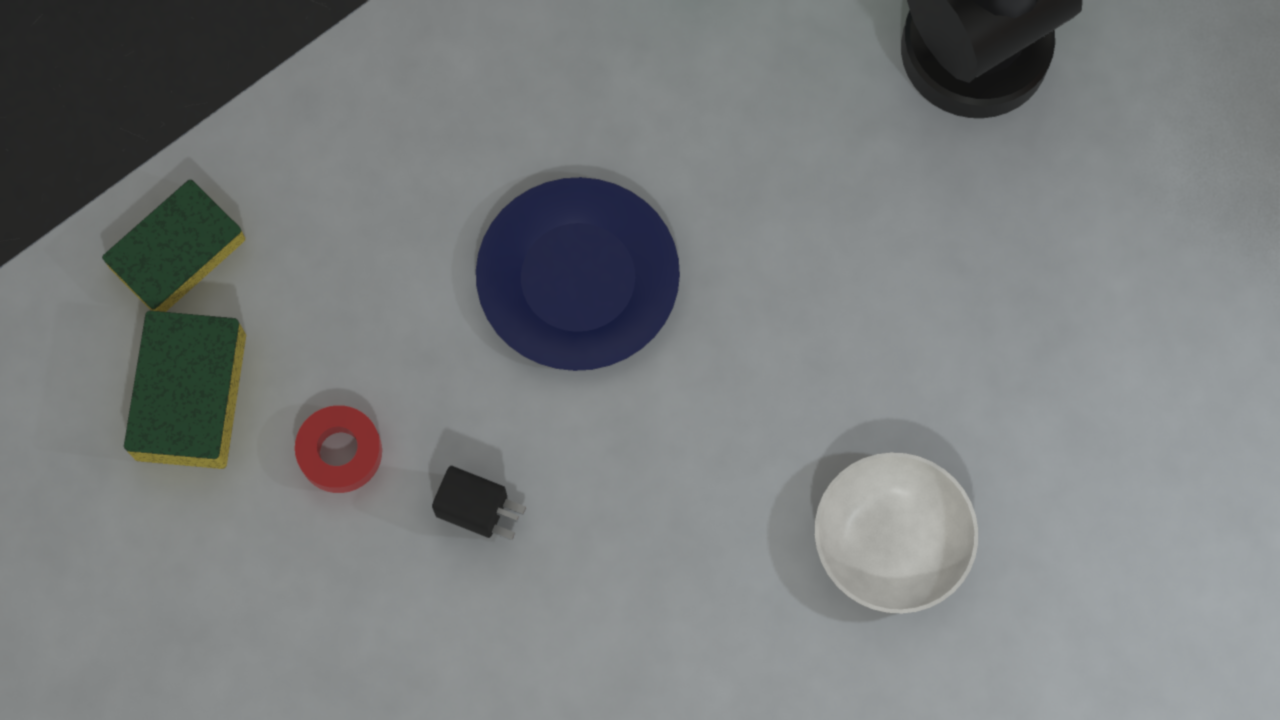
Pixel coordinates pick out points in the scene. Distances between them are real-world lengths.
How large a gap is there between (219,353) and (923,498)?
0.56m

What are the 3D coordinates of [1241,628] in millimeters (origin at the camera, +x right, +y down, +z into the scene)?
(467, 208, 1665)

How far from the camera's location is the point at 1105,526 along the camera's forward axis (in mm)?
1688

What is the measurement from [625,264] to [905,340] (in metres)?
0.23

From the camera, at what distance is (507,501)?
167.7 cm

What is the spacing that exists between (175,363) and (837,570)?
541 millimetres

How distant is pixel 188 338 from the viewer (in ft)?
5.54

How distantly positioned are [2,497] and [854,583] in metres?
0.67

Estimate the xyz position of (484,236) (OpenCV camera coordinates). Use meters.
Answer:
(-0.126, -0.100, 1.739)

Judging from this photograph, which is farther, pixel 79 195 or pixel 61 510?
pixel 79 195

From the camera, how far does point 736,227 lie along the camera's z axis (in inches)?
69.19

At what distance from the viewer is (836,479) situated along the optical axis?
1659 millimetres

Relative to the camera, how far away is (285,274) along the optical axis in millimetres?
1744

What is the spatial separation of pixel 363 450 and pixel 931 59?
1.842 feet

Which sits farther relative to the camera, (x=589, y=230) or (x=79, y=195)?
(x=79, y=195)

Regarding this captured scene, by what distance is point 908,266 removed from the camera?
1.75 meters

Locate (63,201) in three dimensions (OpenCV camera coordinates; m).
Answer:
(-0.686, -0.189, 2.555)

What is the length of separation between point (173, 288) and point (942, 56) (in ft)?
2.11

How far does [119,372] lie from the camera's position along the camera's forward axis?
172.0cm

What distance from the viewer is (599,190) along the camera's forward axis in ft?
5.75
